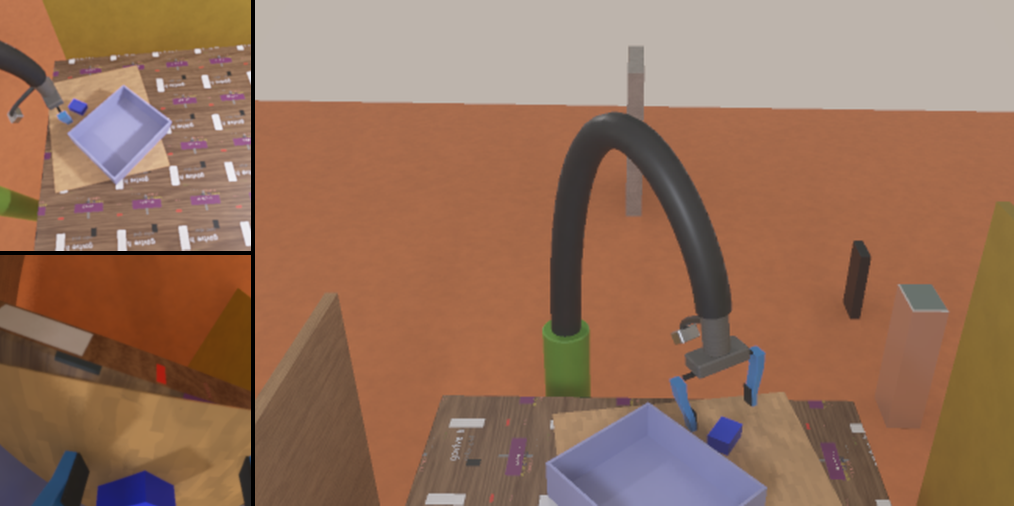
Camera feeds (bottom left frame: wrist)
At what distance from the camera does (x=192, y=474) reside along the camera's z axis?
148mm

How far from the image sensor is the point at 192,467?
5.57 inches

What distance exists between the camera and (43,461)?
15.4 cm

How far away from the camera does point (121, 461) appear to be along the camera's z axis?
141 mm

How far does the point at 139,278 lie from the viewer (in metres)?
0.90

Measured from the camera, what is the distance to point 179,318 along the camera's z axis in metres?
1.00

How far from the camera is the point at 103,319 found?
3.451 feet

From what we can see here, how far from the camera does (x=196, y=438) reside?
11.9 cm
